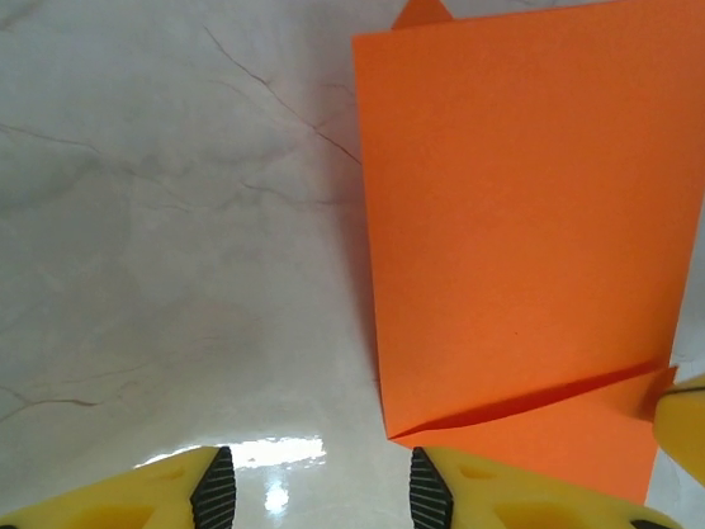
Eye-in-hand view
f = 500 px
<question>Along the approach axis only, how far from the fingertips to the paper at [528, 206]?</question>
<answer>52 mm</answer>
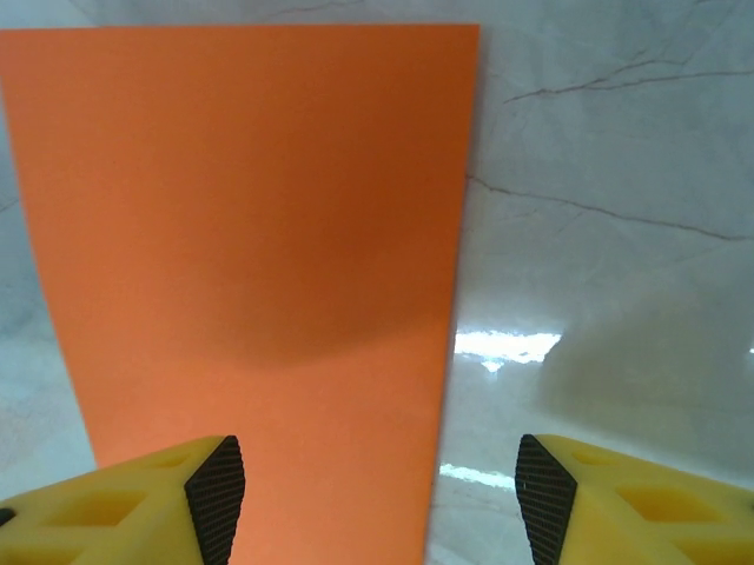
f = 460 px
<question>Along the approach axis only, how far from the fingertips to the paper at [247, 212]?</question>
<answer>36 mm</answer>
